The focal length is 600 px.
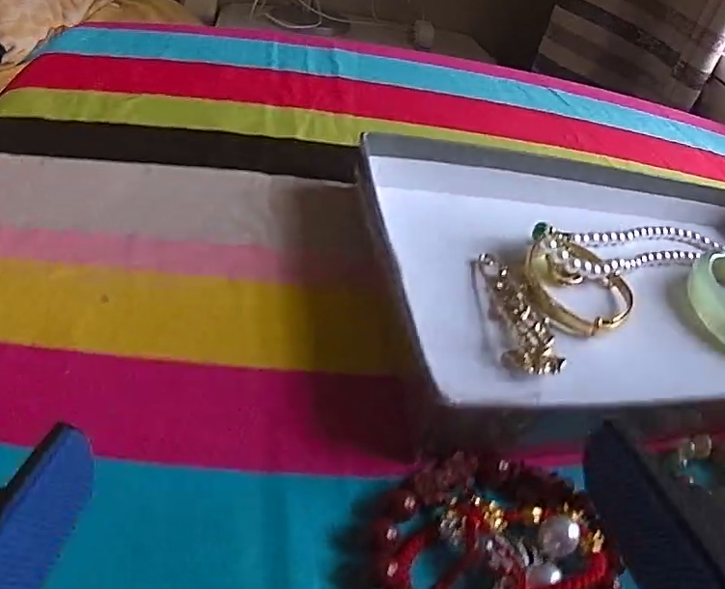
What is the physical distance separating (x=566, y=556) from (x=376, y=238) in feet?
0.465

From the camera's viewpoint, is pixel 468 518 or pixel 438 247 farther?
pixel 438 247

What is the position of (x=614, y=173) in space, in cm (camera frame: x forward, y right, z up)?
(33.6, 15.4, 7.2)

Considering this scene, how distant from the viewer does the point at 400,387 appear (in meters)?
0.216

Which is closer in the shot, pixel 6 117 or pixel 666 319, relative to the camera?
pixel 666 319

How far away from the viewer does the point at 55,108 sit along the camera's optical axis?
324 mm

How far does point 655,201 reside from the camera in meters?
0.351

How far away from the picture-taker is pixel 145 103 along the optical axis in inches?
13.65

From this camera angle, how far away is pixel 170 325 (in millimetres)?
217

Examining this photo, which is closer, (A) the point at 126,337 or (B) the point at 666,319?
(A) the point at 126,337

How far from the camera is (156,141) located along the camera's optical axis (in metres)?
0.314

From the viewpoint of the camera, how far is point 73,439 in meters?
0.103

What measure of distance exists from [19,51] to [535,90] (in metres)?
0.677

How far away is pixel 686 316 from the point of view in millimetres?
285

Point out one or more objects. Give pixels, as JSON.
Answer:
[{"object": "red bead bracelet", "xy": [496, 563]}, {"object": "pearl necklace", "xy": [651, 244]}, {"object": "gold chain", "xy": [520, 326]}, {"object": "gold bangle", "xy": [593, 302]}]

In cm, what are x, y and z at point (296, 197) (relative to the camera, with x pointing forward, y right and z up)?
(29.7, -3.3, 4.9)

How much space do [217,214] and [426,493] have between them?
164mm

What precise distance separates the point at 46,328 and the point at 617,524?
0.198 meters
